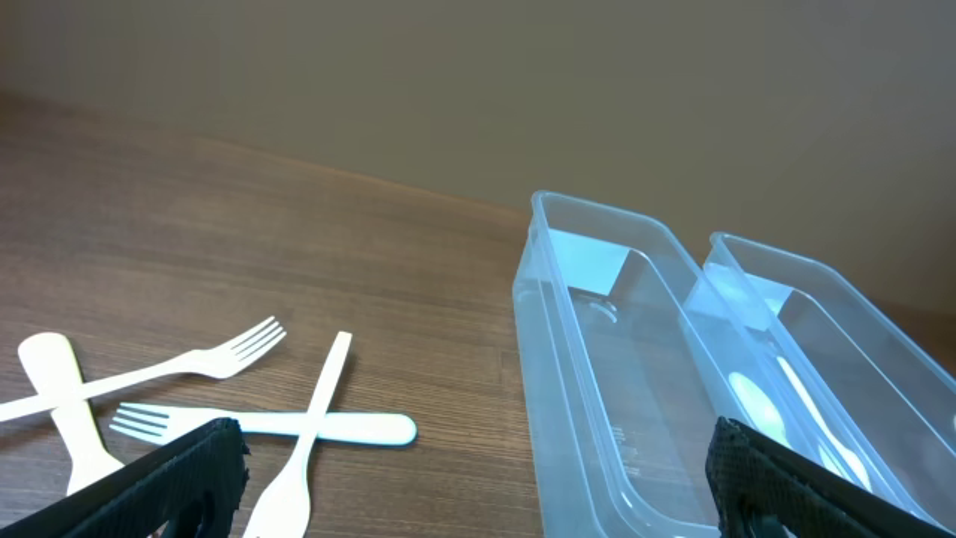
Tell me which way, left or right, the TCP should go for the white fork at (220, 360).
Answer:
left
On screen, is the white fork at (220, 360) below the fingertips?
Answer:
no
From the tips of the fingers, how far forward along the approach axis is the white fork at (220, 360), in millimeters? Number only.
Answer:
175
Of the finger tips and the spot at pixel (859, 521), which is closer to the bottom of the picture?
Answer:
the spot at pixel (859, 521)
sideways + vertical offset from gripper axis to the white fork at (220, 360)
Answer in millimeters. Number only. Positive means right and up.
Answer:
(-162, -112)
